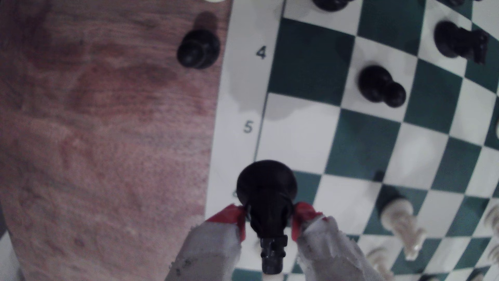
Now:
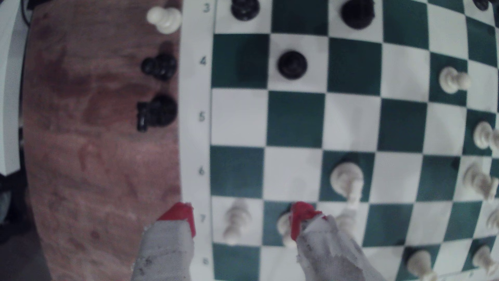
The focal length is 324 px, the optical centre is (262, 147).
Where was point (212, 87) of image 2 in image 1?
[269, 90]
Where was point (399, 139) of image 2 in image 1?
[451, 179]
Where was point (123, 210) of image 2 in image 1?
[119, 223]
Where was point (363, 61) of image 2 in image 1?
[444, 94]
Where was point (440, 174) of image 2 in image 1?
[470, 213]
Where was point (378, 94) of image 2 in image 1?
[447, 132]
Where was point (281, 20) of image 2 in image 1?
[372, 22]
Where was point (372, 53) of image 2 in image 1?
[452, 87]
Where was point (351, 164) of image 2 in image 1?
[406, 201]
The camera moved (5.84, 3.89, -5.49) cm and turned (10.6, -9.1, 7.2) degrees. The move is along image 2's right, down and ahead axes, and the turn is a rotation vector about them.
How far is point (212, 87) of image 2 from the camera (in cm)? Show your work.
In image 1: (269, 90)
Lens distortion: small
Without the rotation = (269, 90) rotated by (-10.6, 9.1, -7.2) degrees = (317, 146)
Parallax in x = 317 − 212 = 105 px
Pixels from centre = 317 − 262 = 55 px
Depth = (focal length × move right − pixels from centre × move ahead) ÷ parallax = (324 × 5.84 − 55 × (-5.49)) ÷ 105 = (1892.16 − (-301.95)) ÷ 105 = 2194.11 ÷ 105 = 20.9 cm
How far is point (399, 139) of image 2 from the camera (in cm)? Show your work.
In image 1: (451, 179)
Lens distortion: too large to triangulate
Depth ≈ 20.1 cm
